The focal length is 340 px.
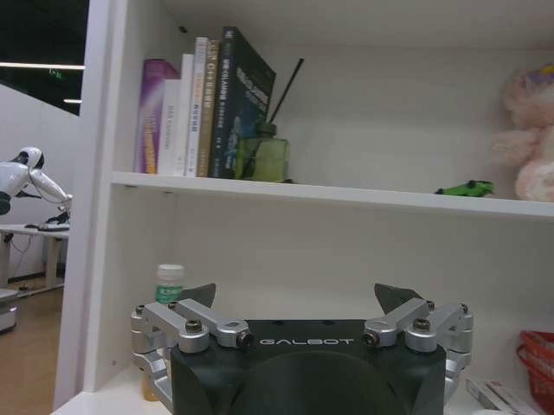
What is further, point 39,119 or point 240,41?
point 39,119

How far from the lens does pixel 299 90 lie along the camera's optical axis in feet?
2.39

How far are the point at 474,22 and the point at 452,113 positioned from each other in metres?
0.16

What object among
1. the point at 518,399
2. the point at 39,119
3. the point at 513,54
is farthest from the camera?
the point at 39,119

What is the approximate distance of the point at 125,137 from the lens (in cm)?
55.4

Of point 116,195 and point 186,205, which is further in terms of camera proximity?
point 186,205

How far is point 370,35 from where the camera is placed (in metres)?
0.66

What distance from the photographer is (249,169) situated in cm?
61.4

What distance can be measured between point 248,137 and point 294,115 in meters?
0.13

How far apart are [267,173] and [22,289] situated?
3958 mm

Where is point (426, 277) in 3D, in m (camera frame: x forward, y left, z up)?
(0.686, -0.301, -0.132)

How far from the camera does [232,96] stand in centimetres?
56.9

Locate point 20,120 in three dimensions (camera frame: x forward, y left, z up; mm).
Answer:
(3633, 2774, 988)

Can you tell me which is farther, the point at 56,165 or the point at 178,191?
the point at 56,165

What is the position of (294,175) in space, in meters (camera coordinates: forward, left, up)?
(0.726, -0.036, 0.077)

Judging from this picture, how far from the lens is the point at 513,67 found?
668 millimetres

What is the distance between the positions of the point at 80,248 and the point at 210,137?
46.6 centimetres

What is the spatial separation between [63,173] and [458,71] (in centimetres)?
459.9

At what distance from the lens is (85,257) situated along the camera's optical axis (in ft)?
2.58

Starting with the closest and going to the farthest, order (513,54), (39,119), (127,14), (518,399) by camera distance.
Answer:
(127,14)
(518,399)
(513,54)
(39,119)

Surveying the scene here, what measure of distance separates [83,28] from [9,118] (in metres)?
1.89

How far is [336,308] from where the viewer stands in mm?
709

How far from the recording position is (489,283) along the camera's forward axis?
67.0 centimetres
